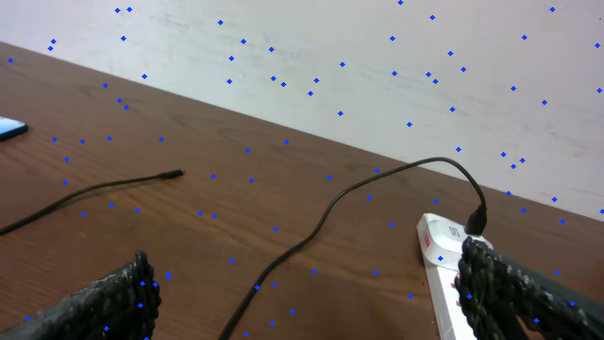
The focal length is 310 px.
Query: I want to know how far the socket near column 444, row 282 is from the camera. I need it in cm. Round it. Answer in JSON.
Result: {"answer_cm": 31}
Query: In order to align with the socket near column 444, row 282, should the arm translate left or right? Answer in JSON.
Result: {"answer": "right"}
